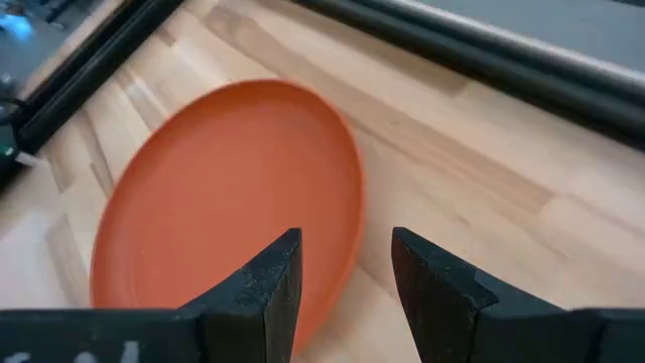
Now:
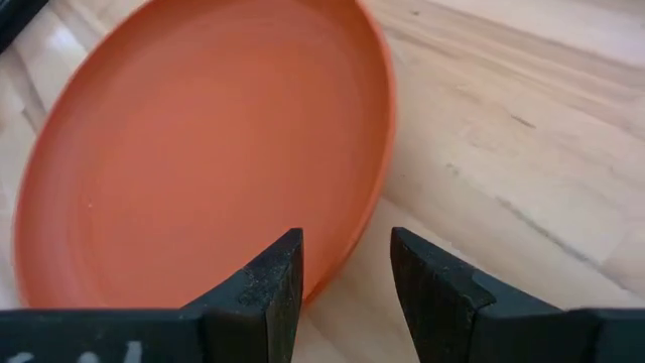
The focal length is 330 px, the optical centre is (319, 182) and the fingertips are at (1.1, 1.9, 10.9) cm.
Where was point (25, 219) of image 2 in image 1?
[98, 267]
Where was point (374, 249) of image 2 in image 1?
[352, 307]
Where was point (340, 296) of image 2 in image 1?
[325, 342]
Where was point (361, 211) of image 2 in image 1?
[342, 268]
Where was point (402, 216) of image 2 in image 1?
[373, 284]
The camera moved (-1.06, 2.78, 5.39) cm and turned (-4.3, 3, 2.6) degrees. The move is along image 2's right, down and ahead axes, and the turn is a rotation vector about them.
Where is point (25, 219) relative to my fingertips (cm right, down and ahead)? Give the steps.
In image 1: (98, 267)
Lens distortion: small
Corrected for the turn = (98, 267) rotated by (4.3, -3, -2.6) degrees = (80, 254)
Shift in x = 80 − 25 = 55 px
Pixels from centre = 80 − 319 = -239 px
Depth = (focal length × move right − pixels from centre × move ahead) ÷ shift = (330 × (-1.06) − (-239) × 5.39) ÷ 55 = (-349.8 − (-1288.21)) ÷ 55 = 938.41 ÷ 55 = 17.1 cm
Right of the camera ≈ -15.5 cm
Down from the camera ≈ 2.0 cm
From the fingertips = (right, down, depth) − fingertips = (-15.5, 2.0, 17.1) − (1.1, 1.9, 10.9) = (-16.6, 0.1, 6.2) cm
Would the fingertips close on that exact spot? no
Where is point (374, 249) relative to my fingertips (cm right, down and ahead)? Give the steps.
In image 1: (352, 307)
Lens distortion: small
Corrected for the turn = (352, 307) rotated by (4.3, -3, -2.6) degrees = (339, 278)
Shift in x = 339 − 374 = -35 px
Pixels from centre = 339 − 319 = 20 px
Depth = (focal length × move right − pixels from centre × move ahead) ÷ shift = (330 × (-1.06) − 20 × 5.39) ÷ (-35) = (-349.8 − 107.8) ÷ (-35) = -457.6 ÷ (-35) = 13.1 cm
Right of the camera = (x − centre x) × depth ÷ focal length = (374 − 319) × 13.1 ÷ 330 = 2.2 cm
Down from the camera = (y − centre y) × depth ÷ focal length = (249 − 182) × 13.1 ÷ 330 = 2.7 cm
From the fingertips = (right, down, depth) − fingertips = (2.2, 2.7, 13.1) − (1.1, 1.9, 10.9) = (1.1, 0.8, 2.2) cm
Would the fingertips close on that exact spot? no
